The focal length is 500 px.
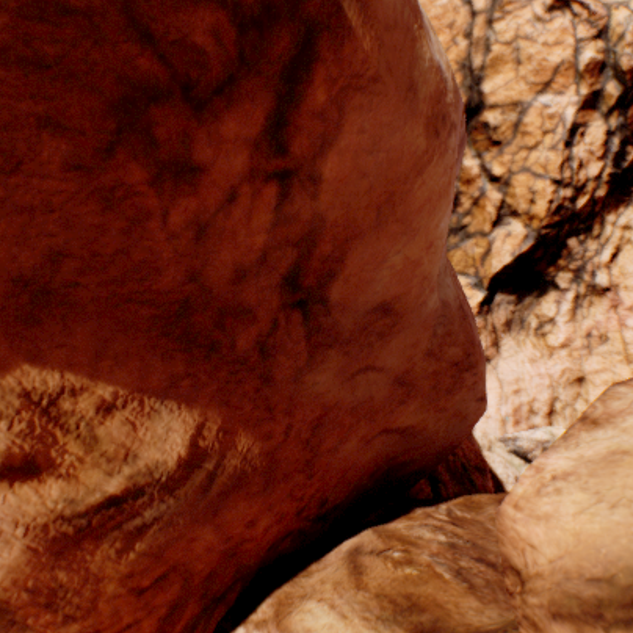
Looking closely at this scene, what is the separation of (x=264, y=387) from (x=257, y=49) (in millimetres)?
3104

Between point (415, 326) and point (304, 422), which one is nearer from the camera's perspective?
point (304, 422)

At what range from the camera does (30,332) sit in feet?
12.1

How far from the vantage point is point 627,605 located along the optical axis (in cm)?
309

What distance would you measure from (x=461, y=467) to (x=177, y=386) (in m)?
15.6

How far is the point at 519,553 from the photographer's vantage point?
3733 mm

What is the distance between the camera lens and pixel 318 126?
13.6 feet

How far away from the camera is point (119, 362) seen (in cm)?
414

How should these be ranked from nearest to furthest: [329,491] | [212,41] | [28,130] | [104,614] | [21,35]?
[21,35] → [28,130] → [212,41] → [104,614] → [329,491]

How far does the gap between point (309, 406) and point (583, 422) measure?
2676mm

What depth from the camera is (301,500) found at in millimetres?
6386

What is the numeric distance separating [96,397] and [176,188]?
1841mm

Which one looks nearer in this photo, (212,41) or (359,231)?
(212,41)

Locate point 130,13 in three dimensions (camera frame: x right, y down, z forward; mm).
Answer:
(-1132, -1842, 2934)

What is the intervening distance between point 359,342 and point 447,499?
353 cm

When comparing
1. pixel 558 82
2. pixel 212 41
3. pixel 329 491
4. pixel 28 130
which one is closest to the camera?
pixel 28 130

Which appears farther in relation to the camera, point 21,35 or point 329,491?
point 329,491

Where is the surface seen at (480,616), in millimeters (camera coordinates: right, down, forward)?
(1638, 3031, 5265)

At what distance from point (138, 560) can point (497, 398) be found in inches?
820

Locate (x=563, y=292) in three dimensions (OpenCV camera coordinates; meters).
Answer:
(11.73, -1.20, 24.73)

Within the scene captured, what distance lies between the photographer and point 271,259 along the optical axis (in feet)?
15.4

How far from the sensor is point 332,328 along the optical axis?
5740 millimetres

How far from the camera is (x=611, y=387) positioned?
4820 mm
